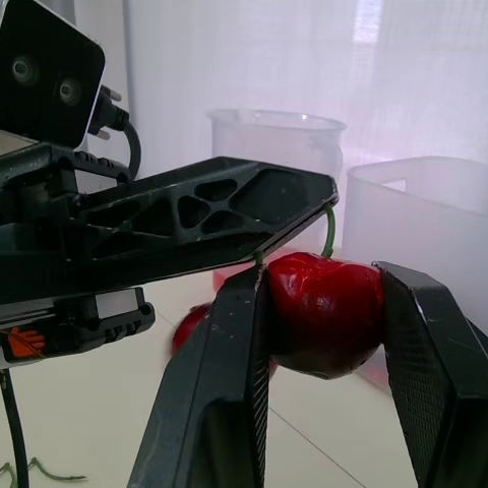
the cherry @ column 325, row 310 span across ... 25 mm
the cherry @ column 325, row 310 z-depth ... 82 mm
